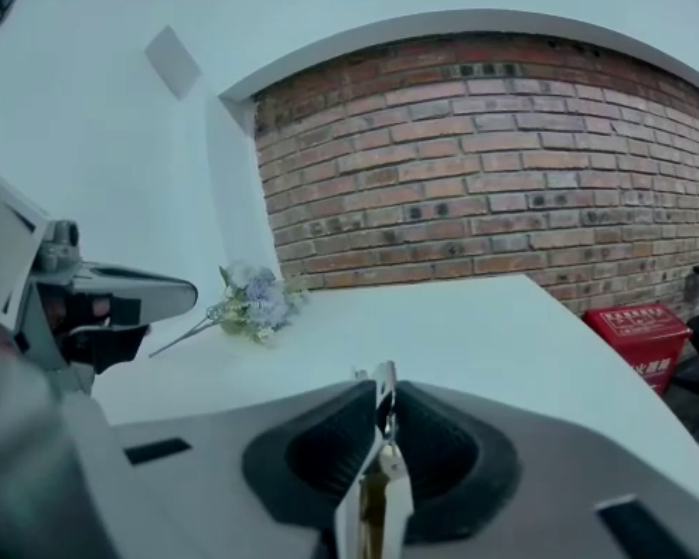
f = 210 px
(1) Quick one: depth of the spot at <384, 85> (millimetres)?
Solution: The spot at <384, 85> sits about 496 millimetres away.
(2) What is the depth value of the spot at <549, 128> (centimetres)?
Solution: Close to 36.5 centimetres.
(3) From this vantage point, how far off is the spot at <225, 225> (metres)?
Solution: Estimated at 0.608 metres.
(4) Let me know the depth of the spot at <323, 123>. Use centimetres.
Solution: Estimated at 59.1 centimetres.
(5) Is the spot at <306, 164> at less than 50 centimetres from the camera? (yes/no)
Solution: No.
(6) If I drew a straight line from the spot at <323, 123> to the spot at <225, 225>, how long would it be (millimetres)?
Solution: 434 millimetres or so.
